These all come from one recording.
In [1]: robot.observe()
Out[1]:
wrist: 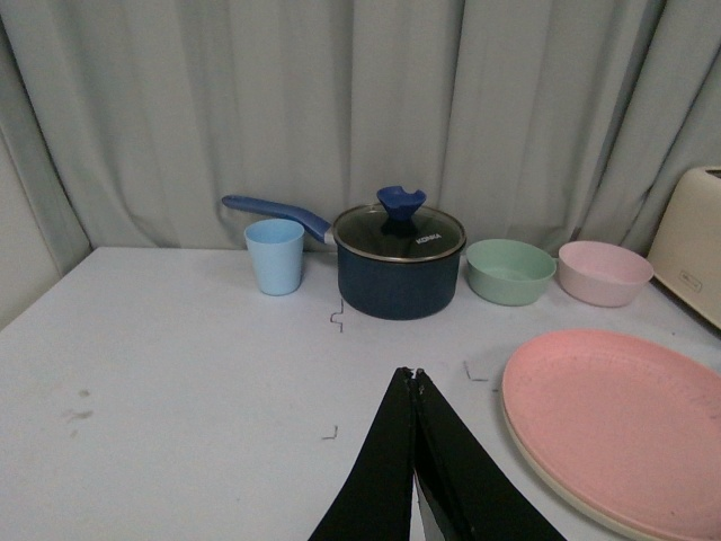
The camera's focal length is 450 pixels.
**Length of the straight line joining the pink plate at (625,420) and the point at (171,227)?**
around 0.628 metres

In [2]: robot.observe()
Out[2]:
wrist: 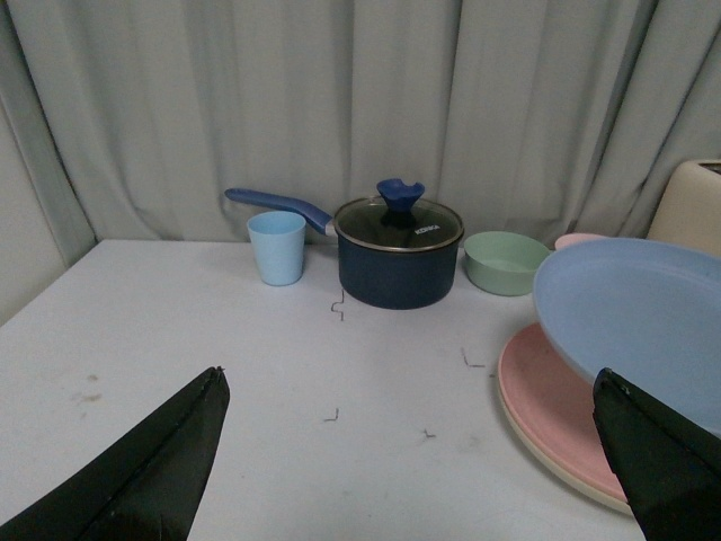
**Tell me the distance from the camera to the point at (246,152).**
around 0.618 metres

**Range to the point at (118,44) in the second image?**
around 0.538 metres

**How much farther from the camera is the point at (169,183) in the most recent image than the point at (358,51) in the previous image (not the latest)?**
0.124 metres

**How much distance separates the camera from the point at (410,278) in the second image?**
around 0.545 metres

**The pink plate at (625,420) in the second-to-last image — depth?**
around 0.411 metres

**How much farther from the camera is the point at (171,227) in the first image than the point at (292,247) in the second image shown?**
0.093 metres

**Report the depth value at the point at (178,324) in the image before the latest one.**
around 0.547 metres

